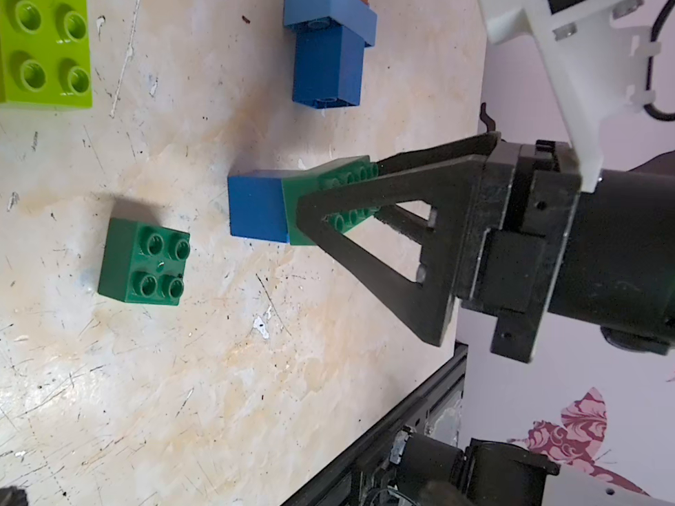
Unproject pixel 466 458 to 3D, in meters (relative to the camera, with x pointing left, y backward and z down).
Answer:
(-0.121, -0.514, 0.193)

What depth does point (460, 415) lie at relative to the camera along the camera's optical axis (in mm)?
830

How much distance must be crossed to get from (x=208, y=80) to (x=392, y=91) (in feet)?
0.81

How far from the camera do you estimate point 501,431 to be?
2.708 feet

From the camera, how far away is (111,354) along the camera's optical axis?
0.19 meters

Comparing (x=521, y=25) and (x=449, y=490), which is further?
(x=521, y=25)

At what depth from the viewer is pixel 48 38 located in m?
0.13

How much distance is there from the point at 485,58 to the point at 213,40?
572 millimetres

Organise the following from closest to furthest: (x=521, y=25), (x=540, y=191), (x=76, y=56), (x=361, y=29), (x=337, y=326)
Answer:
1. (x=76, y=56)
2. (x=540, y=191)
3. (x=521, y=25)
4. (x=361, y=29)
5. (x=337, y=326)

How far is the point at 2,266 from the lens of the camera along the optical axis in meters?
0.14

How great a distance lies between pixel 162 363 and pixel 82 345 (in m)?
0.05

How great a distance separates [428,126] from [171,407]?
16.24 inches

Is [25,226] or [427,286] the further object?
[427,286]

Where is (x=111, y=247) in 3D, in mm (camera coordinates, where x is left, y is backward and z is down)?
(94, -176, -2)

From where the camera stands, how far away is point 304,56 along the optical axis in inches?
11.40

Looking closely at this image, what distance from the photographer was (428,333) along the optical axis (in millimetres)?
195

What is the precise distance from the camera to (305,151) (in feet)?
1.04

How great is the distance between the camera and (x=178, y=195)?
214 mm

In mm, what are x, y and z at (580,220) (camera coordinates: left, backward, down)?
(-84, -197, -11)

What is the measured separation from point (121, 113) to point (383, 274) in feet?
0.42

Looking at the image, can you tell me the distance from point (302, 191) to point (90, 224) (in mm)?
98

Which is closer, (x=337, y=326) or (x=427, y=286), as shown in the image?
(x=427, y=286)

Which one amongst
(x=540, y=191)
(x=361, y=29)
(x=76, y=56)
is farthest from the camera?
(x=361, y=29)
